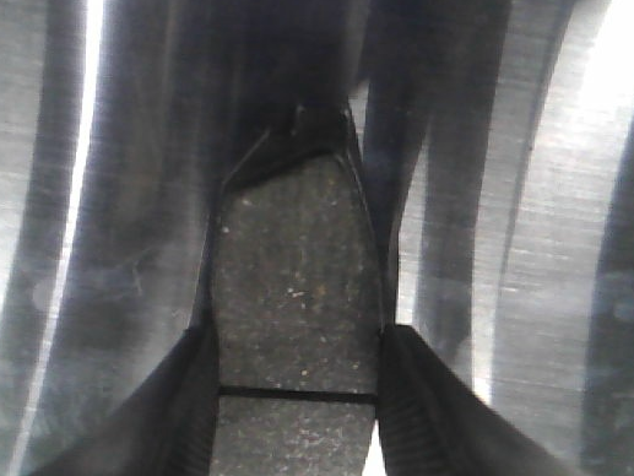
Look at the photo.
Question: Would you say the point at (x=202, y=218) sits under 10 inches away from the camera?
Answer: yep

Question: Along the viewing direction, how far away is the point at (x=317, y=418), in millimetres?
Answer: 123 millimetres

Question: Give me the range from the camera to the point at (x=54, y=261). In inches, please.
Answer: 6 inches

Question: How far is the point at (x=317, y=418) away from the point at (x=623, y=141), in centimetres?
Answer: 9 centimetres

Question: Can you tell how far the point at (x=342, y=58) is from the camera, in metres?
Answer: 0.13 metres

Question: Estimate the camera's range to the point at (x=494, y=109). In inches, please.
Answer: 5 inches

